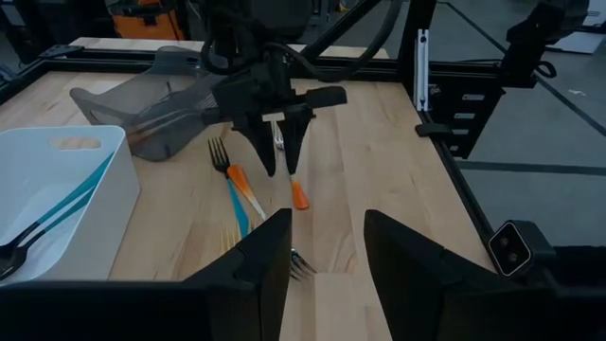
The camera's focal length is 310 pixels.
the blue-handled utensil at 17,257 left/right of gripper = Left.
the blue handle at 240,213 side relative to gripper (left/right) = Left.
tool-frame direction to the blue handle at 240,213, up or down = Down.
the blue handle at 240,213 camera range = 0.367 m.
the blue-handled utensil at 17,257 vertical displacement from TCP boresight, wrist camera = Down by 0.120 m.
